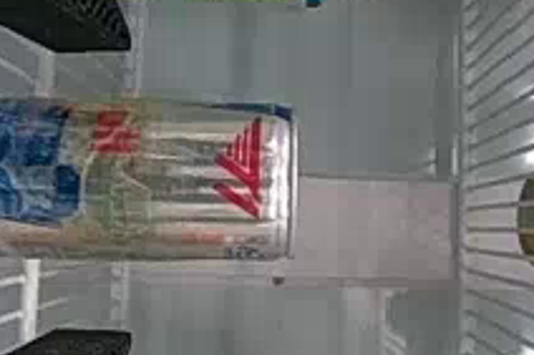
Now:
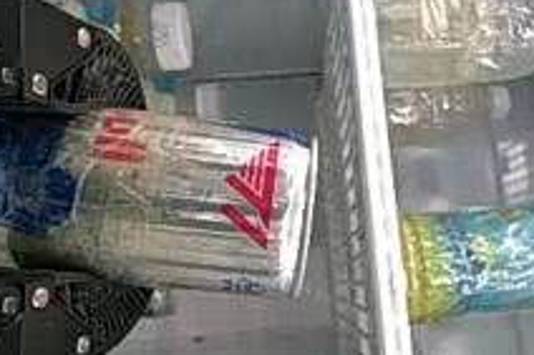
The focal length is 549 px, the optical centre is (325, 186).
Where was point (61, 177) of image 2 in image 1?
moved
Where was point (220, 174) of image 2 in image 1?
moved
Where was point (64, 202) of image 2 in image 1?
moved
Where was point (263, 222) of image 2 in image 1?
moved
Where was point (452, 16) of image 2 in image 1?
out of view
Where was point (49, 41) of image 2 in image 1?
moved
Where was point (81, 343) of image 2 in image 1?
on the gripper
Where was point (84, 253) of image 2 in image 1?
moved
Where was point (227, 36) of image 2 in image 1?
out of view
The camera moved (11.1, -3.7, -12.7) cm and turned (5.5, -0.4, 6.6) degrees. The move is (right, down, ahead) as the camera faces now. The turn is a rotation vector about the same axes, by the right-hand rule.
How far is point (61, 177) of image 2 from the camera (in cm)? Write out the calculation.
Match in image 1: it moved, so can't triangulate
Depth by eye ≈ 15.2 cm
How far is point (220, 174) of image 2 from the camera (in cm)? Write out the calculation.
Match in image 1: it moved, so can't triangulate
Depth by eye ≈ 15.6 cm
